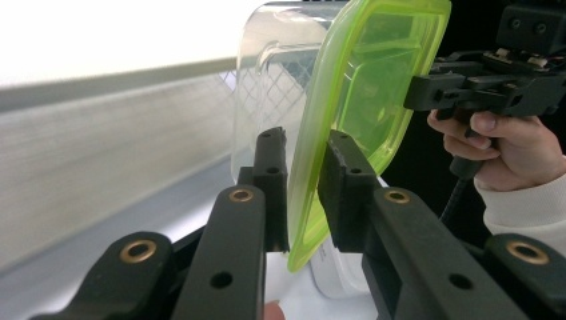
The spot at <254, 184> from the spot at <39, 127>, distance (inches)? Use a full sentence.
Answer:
From the spot at <254, 184> to the spot at <39, 127> it is 13 inches.
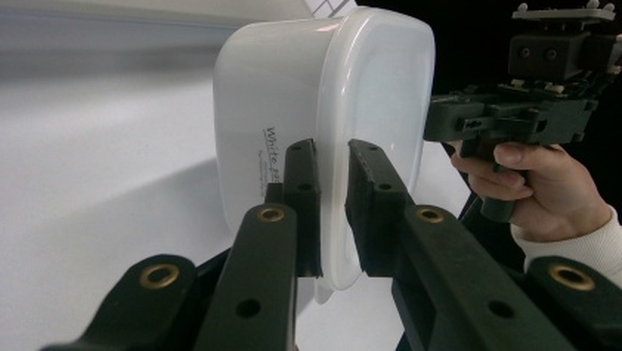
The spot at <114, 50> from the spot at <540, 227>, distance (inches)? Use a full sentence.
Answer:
From the spot at <114, 50> to the spot at <540, 227> it is 14 inches.
